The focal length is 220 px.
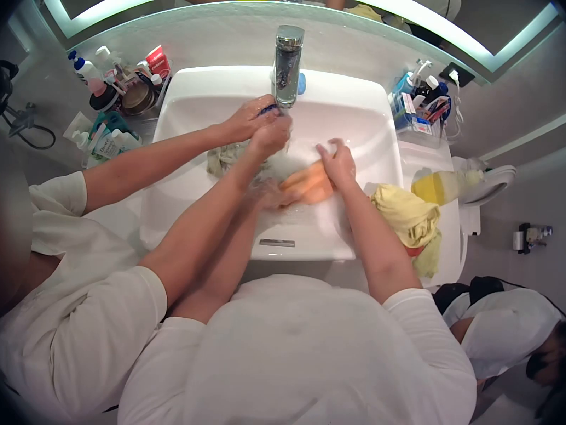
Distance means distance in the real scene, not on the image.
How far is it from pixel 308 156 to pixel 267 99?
0.23m

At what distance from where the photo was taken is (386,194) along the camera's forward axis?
41.7 cm

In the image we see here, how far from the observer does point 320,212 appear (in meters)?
0.53

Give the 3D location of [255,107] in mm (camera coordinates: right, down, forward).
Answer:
(-49, -183, 346)

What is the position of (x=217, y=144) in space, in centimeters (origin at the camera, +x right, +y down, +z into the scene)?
(-11.9, -12.2, 36.6)

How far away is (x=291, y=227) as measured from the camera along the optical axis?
50.4cm

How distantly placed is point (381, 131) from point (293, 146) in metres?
0.24

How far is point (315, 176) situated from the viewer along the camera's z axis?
1.662 ft

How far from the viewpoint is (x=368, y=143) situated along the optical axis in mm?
510

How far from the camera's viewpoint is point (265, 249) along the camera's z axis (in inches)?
16.62

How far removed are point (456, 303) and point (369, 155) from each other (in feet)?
2.02

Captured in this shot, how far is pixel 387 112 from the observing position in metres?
0.47

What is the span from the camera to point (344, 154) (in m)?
0.48

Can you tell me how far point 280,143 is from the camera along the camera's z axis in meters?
0.37

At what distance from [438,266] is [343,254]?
94.2 centimetres

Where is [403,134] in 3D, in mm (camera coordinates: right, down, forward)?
(350, -225, 532)

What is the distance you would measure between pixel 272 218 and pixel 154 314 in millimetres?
358

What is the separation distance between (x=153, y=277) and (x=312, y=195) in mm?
396
